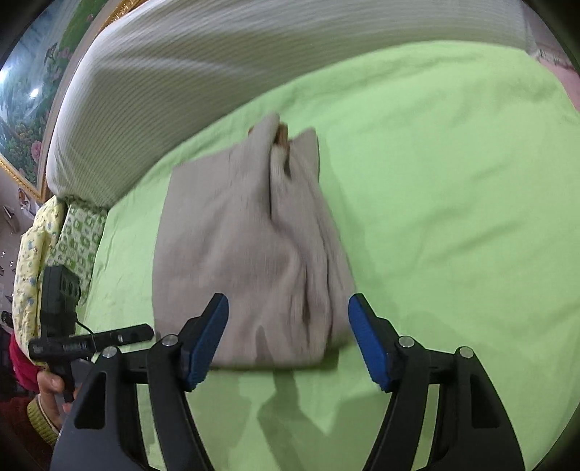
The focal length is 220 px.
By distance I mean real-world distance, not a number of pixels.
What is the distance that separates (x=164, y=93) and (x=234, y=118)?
15.6 centimetres

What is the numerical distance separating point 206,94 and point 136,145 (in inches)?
8.25

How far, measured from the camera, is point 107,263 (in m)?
0.393

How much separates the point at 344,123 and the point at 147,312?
0.372 m

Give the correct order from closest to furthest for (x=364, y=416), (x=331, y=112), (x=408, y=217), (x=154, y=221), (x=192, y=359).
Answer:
1. (x=192, y=359)
2. (x=364, y=416)
3. (x=408, y=217)
4. (x=331, y=112)
5. (x=154, y=221)

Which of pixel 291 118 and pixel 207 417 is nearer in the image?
pixel 207 417

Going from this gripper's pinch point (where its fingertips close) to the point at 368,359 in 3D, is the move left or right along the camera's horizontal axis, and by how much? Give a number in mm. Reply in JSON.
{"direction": "right", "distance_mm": 31}

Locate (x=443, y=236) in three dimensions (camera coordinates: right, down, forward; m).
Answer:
(0.110, -0.003, 0.132)

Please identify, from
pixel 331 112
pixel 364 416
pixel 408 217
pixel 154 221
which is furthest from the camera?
pixel 154 221

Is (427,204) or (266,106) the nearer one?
(427,204)

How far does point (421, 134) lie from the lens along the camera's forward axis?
6.80 inches

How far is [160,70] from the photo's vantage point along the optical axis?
0.249m

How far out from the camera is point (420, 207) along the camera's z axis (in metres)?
0.150

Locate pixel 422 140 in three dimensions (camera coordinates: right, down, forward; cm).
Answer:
(12.7, -9.5, 16.9)

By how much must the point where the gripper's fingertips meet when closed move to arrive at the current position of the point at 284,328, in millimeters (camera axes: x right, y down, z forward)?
(-4, 22, 12)

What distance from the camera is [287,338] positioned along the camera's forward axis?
138 millimetres

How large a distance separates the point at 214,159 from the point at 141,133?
249 millimetres

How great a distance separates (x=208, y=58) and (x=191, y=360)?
0.395 meters

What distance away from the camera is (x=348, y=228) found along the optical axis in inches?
6.94

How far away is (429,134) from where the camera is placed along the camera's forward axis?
0.548 feet

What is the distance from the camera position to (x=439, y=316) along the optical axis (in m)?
0.114

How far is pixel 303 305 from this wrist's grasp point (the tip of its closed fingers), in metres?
0.018

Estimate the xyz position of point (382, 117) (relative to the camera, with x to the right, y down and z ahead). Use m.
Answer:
(0.104, -0.136, 0.204)

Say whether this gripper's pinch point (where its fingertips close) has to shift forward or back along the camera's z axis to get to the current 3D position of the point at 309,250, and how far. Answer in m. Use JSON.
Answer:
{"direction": "forward", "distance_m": 0.030}

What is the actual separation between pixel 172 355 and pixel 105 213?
72.8cm

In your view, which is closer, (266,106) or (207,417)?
(207,417)

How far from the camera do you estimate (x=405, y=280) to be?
13.6cm
